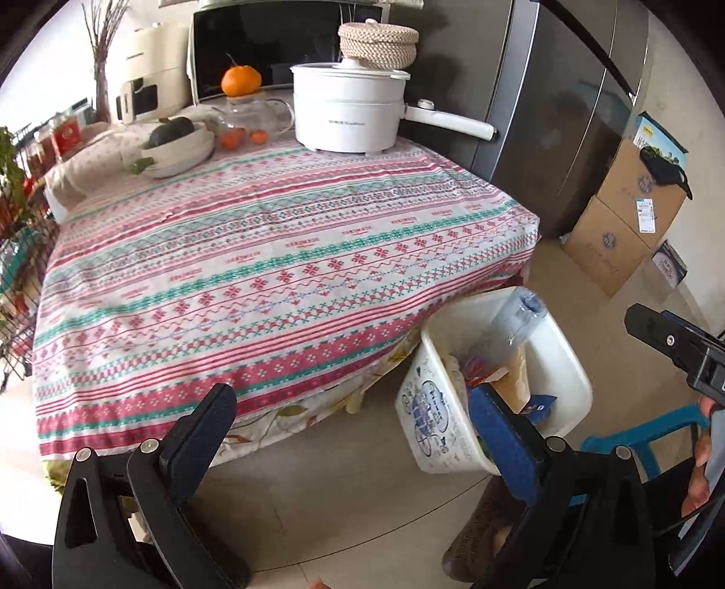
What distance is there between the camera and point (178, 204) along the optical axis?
355 millimetres

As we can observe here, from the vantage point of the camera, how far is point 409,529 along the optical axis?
36.4 cm

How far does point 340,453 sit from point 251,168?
528mm

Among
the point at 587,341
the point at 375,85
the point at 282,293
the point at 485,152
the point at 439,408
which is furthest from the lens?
the point at 587,341

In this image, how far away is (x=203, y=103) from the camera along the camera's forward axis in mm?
447

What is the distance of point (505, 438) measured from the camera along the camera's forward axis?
76 millimetres

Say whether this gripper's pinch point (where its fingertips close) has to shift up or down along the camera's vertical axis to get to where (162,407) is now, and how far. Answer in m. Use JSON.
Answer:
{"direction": "down", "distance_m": 0.049}

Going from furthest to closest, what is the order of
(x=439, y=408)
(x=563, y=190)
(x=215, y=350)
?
(x=563, y=190), (x=439, y=408), (x=215, y=350)

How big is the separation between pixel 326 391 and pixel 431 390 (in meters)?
0.148

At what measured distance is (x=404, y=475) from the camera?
1.404 feet

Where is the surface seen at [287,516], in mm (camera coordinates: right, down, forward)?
(-111, 350, 355)

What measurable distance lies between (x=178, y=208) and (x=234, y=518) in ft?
1.684

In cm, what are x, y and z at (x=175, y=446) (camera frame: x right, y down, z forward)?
(-5.4, 4.3, 6.3)

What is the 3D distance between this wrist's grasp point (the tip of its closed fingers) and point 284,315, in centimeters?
13.7

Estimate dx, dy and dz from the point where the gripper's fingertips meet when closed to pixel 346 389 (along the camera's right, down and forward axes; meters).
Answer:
(-0.008, 0.049, 0.138)

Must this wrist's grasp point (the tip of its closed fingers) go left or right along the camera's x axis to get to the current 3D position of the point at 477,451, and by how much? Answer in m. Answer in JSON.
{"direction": "right", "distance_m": 0.123}

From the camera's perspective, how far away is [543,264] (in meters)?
0.856

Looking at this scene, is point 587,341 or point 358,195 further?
point 587,341

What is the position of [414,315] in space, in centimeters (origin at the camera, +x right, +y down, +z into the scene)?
(5.9, 0.9, 26.8)

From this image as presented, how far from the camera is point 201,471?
0.071m

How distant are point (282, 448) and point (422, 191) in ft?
1.630

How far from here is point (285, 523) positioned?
345 millimetres

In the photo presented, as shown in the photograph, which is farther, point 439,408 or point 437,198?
point 437,198

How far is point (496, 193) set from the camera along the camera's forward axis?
443 millimetres

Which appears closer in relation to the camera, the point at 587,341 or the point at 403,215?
the point at 403,215

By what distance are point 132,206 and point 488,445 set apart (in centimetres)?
56.9

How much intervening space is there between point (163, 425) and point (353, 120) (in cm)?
51.0
